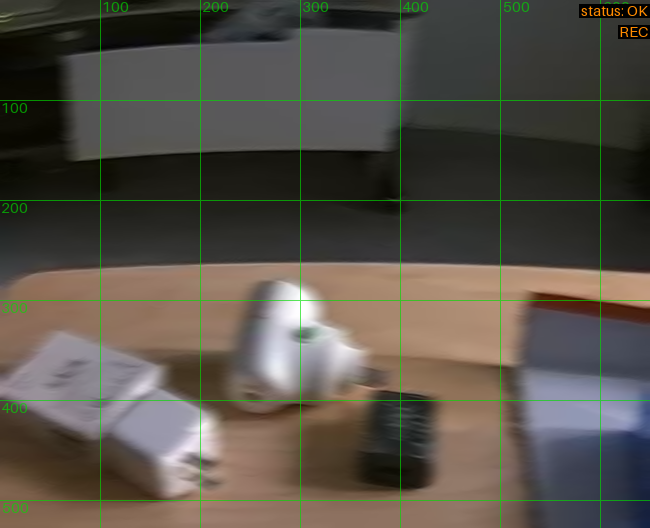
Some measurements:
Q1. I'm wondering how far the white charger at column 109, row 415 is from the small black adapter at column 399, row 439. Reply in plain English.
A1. I get 14 cm.

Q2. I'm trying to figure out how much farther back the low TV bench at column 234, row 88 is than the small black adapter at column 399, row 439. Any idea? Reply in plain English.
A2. About 80 cm.

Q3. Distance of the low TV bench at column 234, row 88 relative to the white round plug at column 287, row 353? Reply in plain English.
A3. Best guess: 86 cm.

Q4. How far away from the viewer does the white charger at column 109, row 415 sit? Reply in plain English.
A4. About 30 cm.

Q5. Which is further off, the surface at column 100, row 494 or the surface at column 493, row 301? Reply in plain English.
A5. Looks like the surface at column 493, row 301.

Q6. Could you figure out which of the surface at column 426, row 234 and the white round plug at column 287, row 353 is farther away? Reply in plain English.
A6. I'd go with the surface at column 426, row 234.

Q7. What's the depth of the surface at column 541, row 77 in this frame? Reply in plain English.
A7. The surface at column 541, row 77 sits about 151 cm away.

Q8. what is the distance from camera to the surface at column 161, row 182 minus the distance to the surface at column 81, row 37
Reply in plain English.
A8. About 30 cm further away.

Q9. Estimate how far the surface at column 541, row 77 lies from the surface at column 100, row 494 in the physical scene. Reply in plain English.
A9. Best guess: 148 cm.

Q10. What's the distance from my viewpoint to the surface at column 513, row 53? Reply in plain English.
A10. 148 cm or so.

